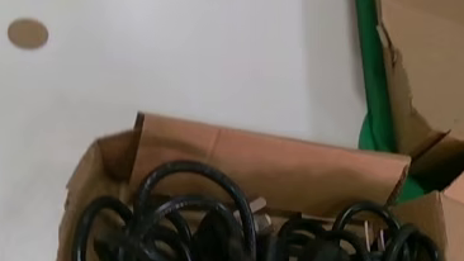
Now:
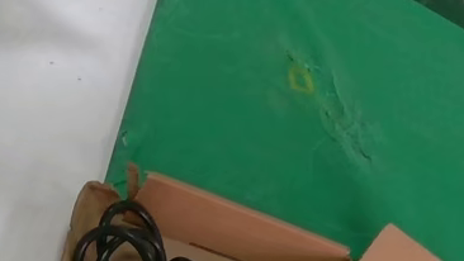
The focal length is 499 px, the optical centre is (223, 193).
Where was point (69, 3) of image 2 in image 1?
out of view
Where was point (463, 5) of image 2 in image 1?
out of view
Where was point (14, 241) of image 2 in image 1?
out of view
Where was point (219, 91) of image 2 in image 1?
out of view
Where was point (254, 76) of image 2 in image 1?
out of view
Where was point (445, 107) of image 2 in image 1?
out of view
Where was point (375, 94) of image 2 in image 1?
out of view
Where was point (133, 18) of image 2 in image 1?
out of view
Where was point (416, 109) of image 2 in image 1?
out of view
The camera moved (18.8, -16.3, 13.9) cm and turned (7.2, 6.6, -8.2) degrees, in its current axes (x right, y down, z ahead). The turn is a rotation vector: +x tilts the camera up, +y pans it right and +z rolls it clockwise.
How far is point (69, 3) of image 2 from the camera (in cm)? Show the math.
In image 1: out of view, so can't triangulate
Depth ~ 45.6 cm
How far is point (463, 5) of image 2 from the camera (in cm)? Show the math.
In image 1: out of view, so can't triangulate
Depth ~ 295.9 cm
